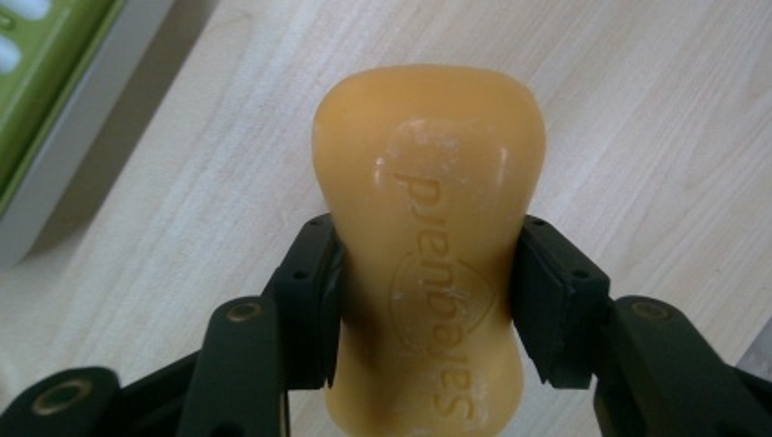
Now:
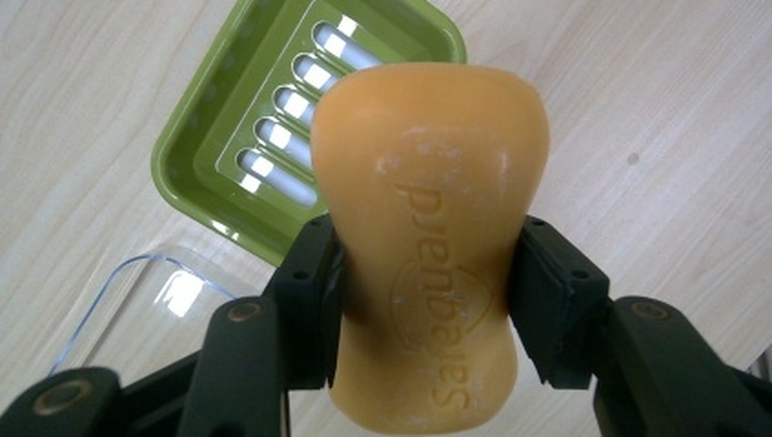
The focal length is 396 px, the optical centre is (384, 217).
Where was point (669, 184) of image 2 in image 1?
[571, 134]
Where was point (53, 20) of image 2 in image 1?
out of view
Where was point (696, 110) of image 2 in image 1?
[598, 21]
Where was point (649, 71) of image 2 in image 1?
out of view
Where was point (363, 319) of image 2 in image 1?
on the gripper
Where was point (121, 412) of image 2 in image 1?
on the gripper
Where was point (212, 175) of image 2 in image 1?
out of view
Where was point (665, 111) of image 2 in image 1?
[553, 23]
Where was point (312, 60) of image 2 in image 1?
out of view
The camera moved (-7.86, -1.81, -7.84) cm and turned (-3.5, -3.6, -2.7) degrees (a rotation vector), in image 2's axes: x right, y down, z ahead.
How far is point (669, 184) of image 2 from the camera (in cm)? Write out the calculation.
Same point in image 1: (571, 134)
Lens distortion: small
Corrected for the turn = (571, 134) rotated by (3.5, 3.6, 2.7) degrees = (610, 115)
Parallax in y = 115 - 184 = -69 px
Pixels from centre = 115 - 217 = -102 px
Depth = (focal length * move down - pixels from centre * move ahead) / parallax = (396 * (-1.81) - (-102) * (-7.84)) / (-69) = (-716.76 - 799.68) / (-69) = -1516.44 / (-69) = 22.0 cm
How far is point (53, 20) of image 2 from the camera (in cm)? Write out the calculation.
Same point in image 1: out of view, so can't triangulate
Estimated depth ≈ 18.0 cm
